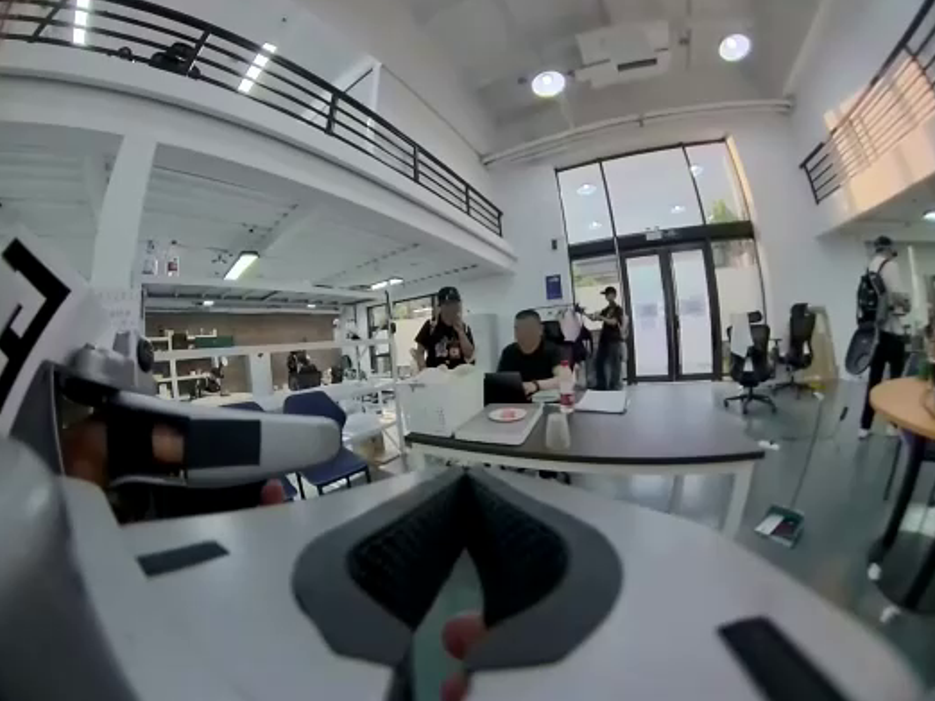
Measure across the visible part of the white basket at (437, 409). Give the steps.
Physical size ≈ 20.2 cm
Edge pixels: (438, 382), (450, 434)
Size in pixels = √((450 - 438)² + (434 - 382)²) = 53 px
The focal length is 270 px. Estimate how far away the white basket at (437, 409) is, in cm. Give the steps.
Depth = focal length · physical size / size in pixels = 270 · 20.2 / 53 = 102.9 cm
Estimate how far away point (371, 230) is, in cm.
335.4
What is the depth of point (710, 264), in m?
3.648
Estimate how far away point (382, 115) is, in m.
2.838
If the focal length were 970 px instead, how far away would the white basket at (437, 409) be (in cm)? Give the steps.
Depth = focal length · physical size / size in pixels = 970 · 20.2 / 53 = 369.7 cm
